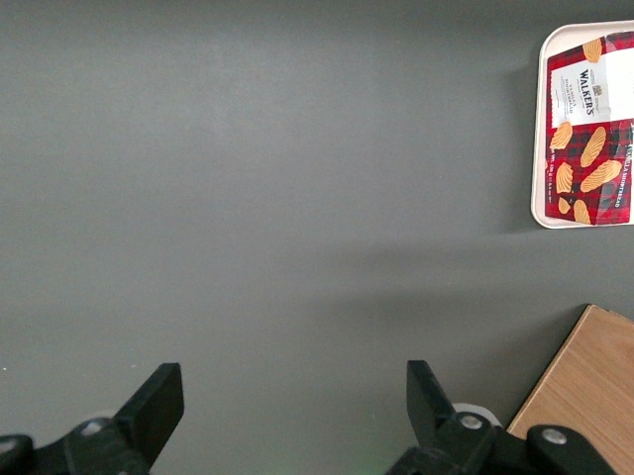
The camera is 54.9 cm above the work surface.
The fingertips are 40.1 cm off the work surface.
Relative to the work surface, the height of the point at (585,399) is 8.8 cm.
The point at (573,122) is 4.7 cm above the work surface.
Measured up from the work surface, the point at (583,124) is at 6.2 cm.
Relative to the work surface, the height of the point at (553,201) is 2.4 cm.
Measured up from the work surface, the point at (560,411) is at 6.9 cm.
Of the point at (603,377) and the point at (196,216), the point at (196,216) is lower.
